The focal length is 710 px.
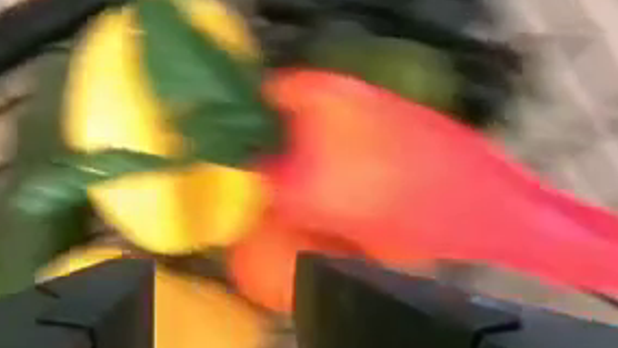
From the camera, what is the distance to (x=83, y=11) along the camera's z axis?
29.5 cm

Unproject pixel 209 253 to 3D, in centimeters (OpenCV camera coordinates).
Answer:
(-3.7, 2.9, 26.0)

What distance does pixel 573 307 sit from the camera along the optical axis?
0.911 feet

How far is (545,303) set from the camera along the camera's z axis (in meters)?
0.28

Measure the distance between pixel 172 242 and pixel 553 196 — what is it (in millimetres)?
125

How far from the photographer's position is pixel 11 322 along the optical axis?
2.43 inches

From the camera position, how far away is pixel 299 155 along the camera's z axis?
0.567 feet

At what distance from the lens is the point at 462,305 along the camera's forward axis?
7.8cm

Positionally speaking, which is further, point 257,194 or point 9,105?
point 9,105

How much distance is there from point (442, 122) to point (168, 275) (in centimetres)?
12.2

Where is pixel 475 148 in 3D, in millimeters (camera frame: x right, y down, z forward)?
(38, -6, 176)

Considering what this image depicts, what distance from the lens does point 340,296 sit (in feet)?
0.32

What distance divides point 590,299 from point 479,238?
123 millimetres

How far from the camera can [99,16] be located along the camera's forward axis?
0.983 feet

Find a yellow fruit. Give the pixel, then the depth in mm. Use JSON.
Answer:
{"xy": [112, 129], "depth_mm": 242}

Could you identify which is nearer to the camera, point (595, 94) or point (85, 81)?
point (85, 81)

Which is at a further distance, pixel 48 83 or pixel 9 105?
pixel 9 105

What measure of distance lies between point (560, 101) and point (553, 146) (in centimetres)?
1.8
